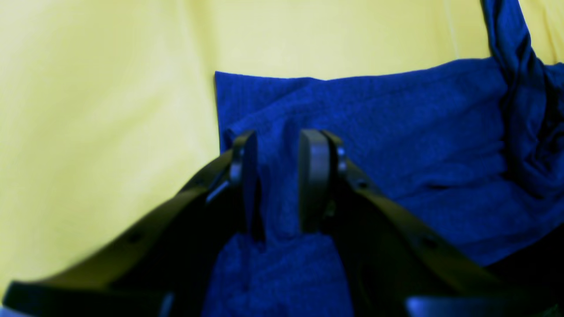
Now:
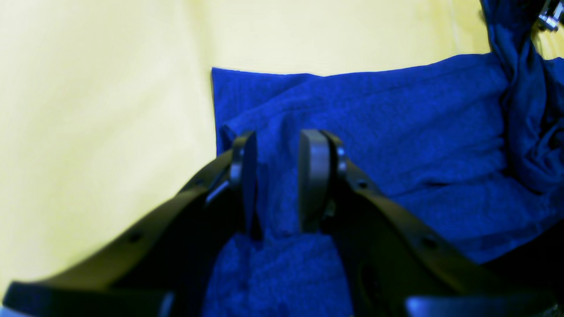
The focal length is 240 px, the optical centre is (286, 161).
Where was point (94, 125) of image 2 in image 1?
[99, 128]
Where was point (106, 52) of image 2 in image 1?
[112, 56]
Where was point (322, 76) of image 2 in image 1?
[324, 80]
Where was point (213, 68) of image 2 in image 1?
[216, 72]
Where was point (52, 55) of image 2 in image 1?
[59, 59]
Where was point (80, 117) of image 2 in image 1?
[86, 120]
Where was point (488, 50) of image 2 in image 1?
[488, 55]
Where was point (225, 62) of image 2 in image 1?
[228, 65]
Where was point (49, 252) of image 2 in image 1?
[54, 253]
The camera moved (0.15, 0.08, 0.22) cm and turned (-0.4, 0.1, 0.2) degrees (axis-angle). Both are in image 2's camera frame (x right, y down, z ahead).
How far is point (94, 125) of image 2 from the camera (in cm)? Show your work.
Same point in image 1: (99, 128)
Lens distortion: small
Without the rotation = (99, 128) rotated by (0.4, -0.1, -0.2) degrees = (98, 127)
Disparity in x = 98 − 94 = 4 px, too small to triangulate
Depth by eye ≈ 16.2 cm
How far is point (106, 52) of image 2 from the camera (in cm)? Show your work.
Same point in image 1: (112, 56)
Lens distortion: small
Without the rotation = (112, 56) rotated by (0.4, -0.1, -0.2) degrees = (110, 54)
Disparity in x = 110 − 106 = 4 px, too small to triangulate
Depth by eye ≈ 16.7 cm
